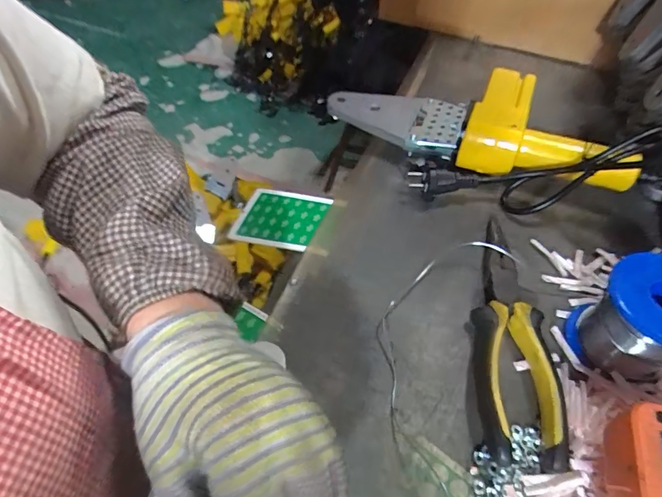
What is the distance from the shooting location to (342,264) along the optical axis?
1.057 feet

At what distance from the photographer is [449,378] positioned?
273 millimetres

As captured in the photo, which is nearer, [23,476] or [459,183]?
[23,476]

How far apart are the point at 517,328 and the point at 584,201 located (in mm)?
157

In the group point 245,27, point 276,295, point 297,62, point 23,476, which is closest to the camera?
point 23,476

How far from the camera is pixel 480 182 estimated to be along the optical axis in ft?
1.16

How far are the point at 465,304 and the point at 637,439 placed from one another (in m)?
0.13

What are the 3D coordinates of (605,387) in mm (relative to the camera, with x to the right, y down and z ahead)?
(168, 85, 260)

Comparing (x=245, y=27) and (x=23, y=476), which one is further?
(x=245, y=27)

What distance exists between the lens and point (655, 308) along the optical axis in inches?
9.32

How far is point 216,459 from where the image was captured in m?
0.16

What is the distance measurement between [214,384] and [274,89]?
6.515 feet

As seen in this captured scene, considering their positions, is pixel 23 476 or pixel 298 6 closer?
pixel 23 476

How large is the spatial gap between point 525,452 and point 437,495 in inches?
2.27

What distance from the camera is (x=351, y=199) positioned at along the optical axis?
370mm

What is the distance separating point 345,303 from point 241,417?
5.65 inches

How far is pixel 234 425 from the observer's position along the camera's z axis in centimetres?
16.7

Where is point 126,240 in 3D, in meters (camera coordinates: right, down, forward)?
(-0.113, -0.005, 0.236)

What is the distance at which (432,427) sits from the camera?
25.5 cm

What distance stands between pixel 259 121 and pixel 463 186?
160.4cm

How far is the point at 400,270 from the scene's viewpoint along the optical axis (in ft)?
1.03

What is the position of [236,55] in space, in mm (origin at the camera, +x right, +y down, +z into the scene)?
(-491, -1006, 2217)

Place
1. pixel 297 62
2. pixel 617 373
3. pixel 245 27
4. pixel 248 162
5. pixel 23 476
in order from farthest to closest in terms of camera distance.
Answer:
pixel 245 27 → pixel 297 62 → pixel 248 162 → pixel 617 373 → pixel 23 476
